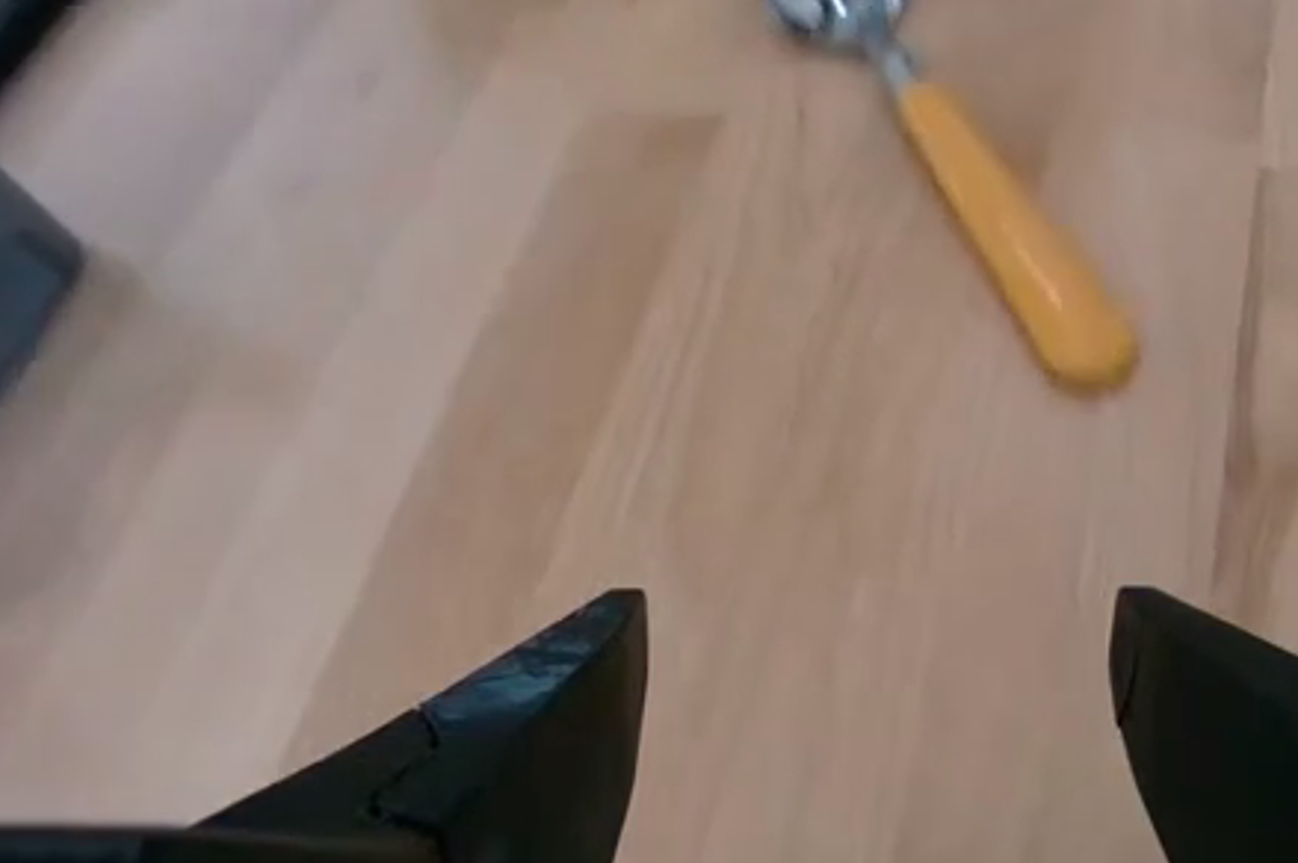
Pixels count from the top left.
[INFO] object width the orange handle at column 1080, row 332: 1.6 centimeters.
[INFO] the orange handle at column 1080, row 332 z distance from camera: 19.9 centimeters.
